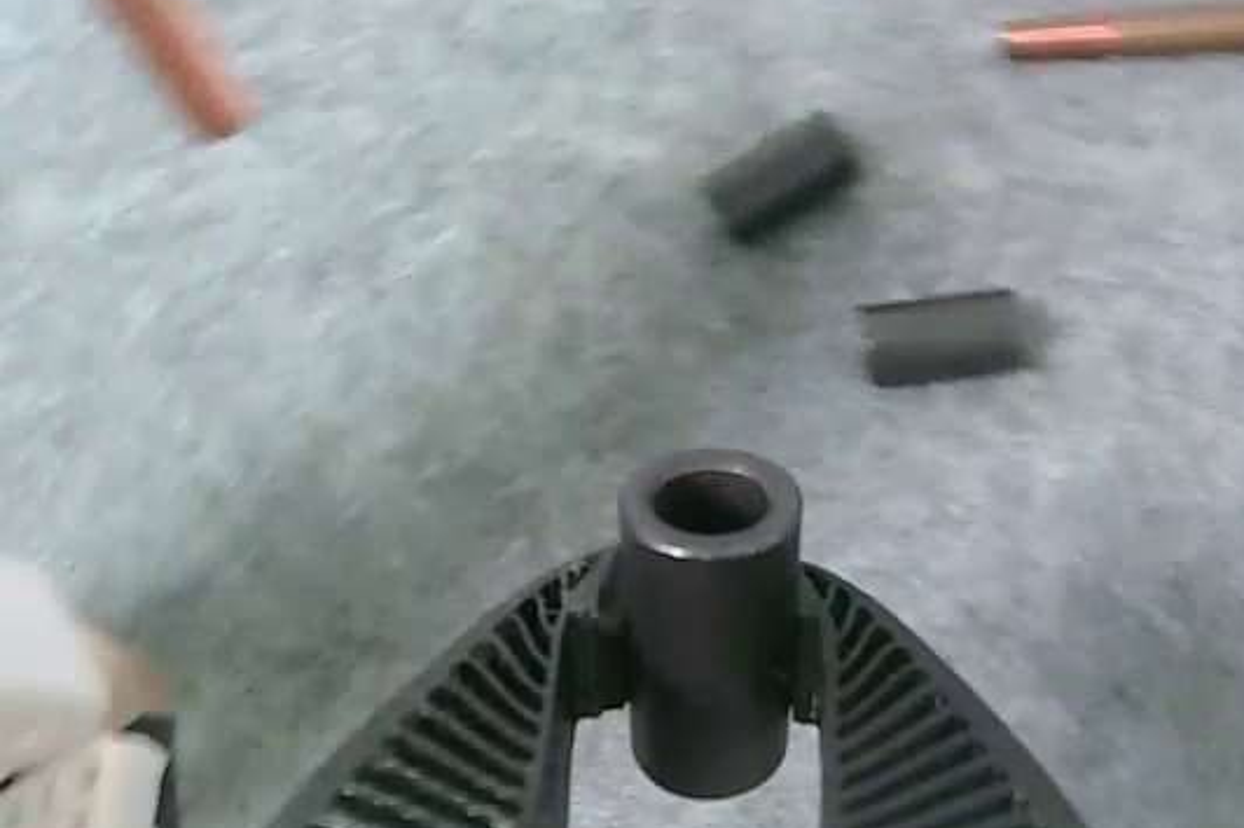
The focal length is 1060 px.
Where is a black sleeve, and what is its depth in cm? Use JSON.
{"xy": [707, 635], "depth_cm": 11.1}
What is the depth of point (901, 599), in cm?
21.8
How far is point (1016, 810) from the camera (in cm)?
9.0
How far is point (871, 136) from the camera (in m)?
0.258
